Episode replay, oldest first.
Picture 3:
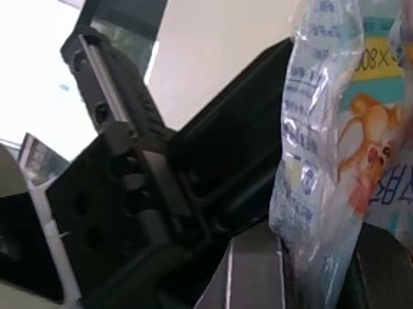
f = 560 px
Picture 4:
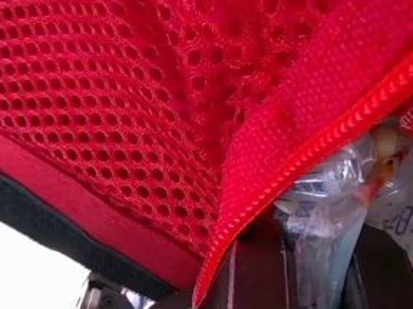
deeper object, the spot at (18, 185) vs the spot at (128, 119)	The spot at (18, 185).
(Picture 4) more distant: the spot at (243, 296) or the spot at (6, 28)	The spot at (6, 28).
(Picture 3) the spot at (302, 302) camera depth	7.4 cm.
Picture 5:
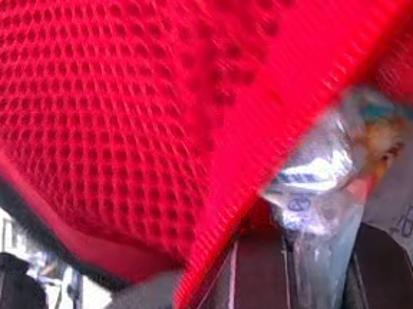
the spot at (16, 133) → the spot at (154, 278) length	4.9 cm.
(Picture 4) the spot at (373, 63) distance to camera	6.4 cm.
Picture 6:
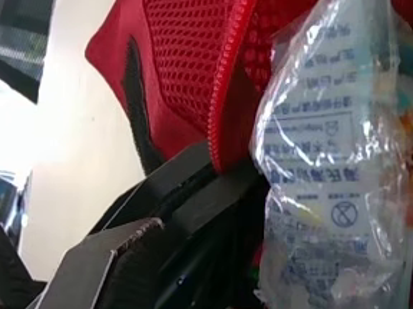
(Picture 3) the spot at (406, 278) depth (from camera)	6.9 cm.
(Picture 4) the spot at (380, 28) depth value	6.3 cm.
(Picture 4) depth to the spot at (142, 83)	11.1 cm.
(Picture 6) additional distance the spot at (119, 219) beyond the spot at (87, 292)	5.5 cm.
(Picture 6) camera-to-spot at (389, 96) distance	7.9 cm.
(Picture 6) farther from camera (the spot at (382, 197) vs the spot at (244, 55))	The spot at (244, 55).
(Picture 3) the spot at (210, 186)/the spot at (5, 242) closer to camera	The spot at (5, 242).
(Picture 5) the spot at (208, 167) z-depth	9.6 cm.
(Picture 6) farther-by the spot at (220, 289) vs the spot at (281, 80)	3.3 cm.
